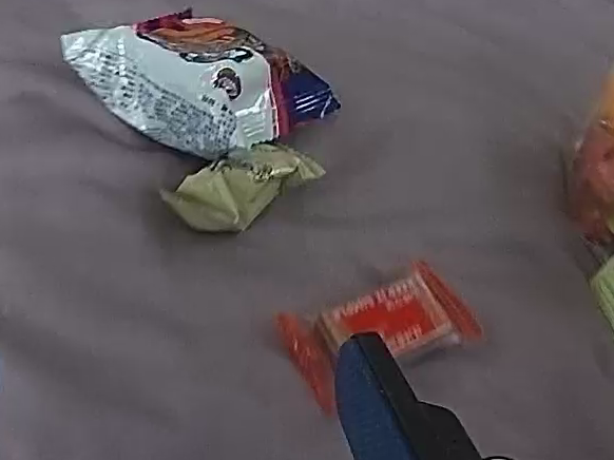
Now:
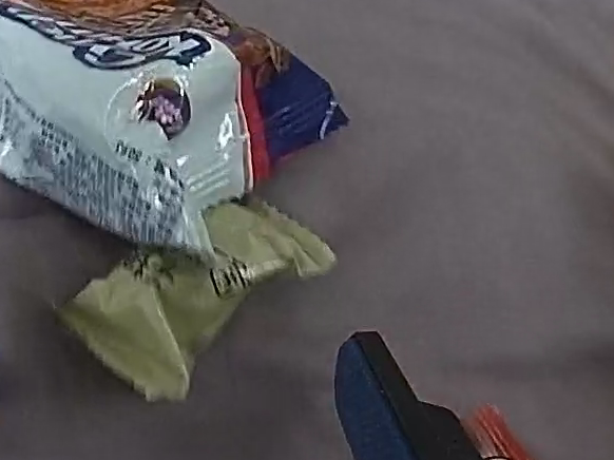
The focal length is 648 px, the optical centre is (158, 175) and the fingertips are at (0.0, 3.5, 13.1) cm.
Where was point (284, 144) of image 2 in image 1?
[299, 115]
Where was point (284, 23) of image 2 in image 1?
[303, 49]
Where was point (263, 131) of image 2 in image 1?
[285, 105]
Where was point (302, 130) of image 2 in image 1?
[310, 109]
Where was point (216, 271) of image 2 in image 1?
[255, 170]
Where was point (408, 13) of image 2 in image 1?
[391, 45]
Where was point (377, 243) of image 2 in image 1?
[357, 173]
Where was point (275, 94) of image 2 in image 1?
[293, 86]
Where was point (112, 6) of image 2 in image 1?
[198, 37]
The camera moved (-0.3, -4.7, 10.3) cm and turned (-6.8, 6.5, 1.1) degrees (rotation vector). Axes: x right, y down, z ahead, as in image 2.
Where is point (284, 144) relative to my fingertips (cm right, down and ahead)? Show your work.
Same point in image 1: (299, 115)
Lens distortion: small
With the camera's turn undone = (299, 115) rotated by (6.8, -6.5, -1.1) degrees = (223, 36)
Parallax in y = 36 − 144 = -108 px
Pixels from centre = 36 − 175 = -139 px
Depth = (focal length × move down − pixels from centre × move ahead) ÷ parallax = (648 × (-4.7) − (-139) × 10.3) ÷ (-108) = (-3045.6 − (-1431.7)) ÷ (-108) = -1613.9 ÷ (-108) = 14.9 cm
Right of the camera = (x − centre x) × depth ÷ focal length = (284 − 158) × 14.9 ÷ 648 = 2.9 cm
Down from the camera = (y − centre y) × depth ÷ focal length = (144 − 175) × 14.9 ÷ 648 = -0.7 cm
Offset = (right, down, depth) − fingertips = (2.9, -0.7, 14.9) − (0.0, 3.5, 13.1) = (2.9, -4.2, 1.8) cm
Would closing now pinch that exact spot? no
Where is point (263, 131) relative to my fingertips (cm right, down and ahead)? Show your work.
Same point in image 1: (285, 105)
Lens distortion: small
With the camera's turn undone = (285, 105) rotated by (6.8, -6.5, -1.1) degrees = (210, 26)
Parallax in y = 26 − 131 = -105 px
Pixels from centre = 26 − 175 = -149 px
Depth = (focal length × move down − pixels from centre × move ahead) ÷ parallax = (648 × (-4.7) − (-149) × 10.3) ÷ (-105) = (-3045.6 − (-1534.7)) ÷ (-105) = -1510.9 ÷ (-105) = 14.4 cm
Right of the camera = (x − centre x) × depth ÷ focal length = (263 − 158) × 14.4 ÷ 648 = 2.3 cm
Down from the camera = (y − centre y) × depth ÷ focal length = (131 − 175) × 14.4 ÷ 648 = -1.0 cm
Offset = (right, down, depth) − fingertips = (2.3, -1.0, 14.4) − (0.0, 3.5, 13.1) = (2.3, -4.5, 1.3) cm
Would closing now pinch that exact spot? no
